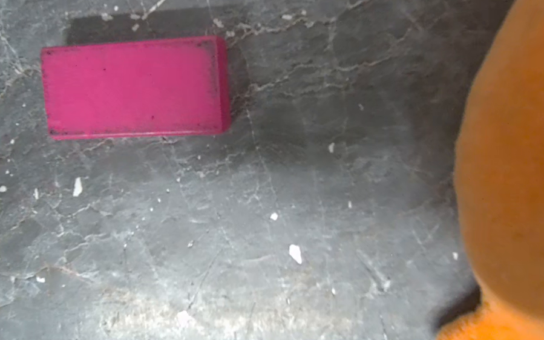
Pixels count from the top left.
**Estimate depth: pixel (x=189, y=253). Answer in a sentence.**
Its depth is about 6.1 inches.

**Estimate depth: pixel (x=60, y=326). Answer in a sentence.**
Its depth is about 6.6 inches.

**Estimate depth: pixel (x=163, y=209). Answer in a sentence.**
Its depth is about 6.0 inches.

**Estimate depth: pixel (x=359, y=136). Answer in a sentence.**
Its depth is about 5.5 inches.

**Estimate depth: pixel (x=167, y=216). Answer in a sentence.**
Its depth is about 6.0 inches.

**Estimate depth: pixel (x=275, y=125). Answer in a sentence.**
Its depth is about 5.6 inches.

